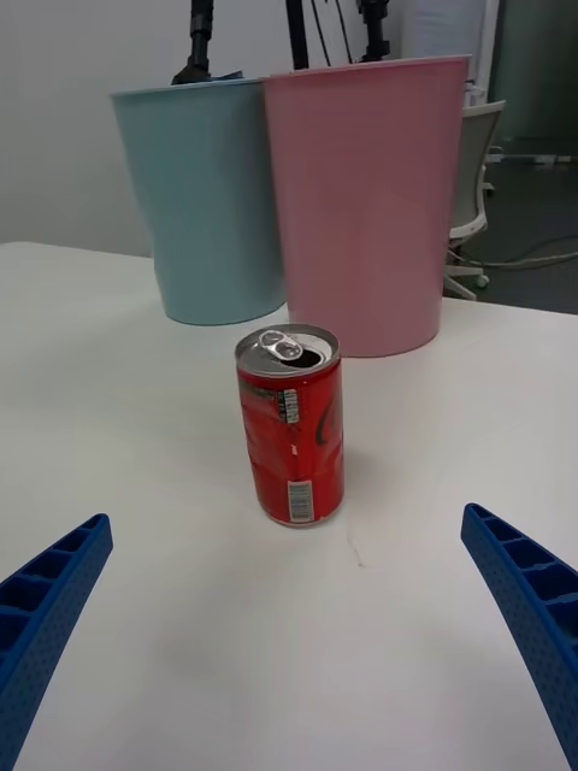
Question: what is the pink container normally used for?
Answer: holding trash

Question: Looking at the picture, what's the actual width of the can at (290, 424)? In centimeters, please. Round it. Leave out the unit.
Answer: 5

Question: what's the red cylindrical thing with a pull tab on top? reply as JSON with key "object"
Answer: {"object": "soda can"}

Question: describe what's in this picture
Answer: A view between two blue gripper fingers of a white table with an opened drink and two plastic bins, with a chair in the background.

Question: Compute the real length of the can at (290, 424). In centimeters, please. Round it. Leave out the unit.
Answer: 11

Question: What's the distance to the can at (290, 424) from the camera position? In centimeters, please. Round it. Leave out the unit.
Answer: 23

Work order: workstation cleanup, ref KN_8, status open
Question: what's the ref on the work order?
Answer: KN_8

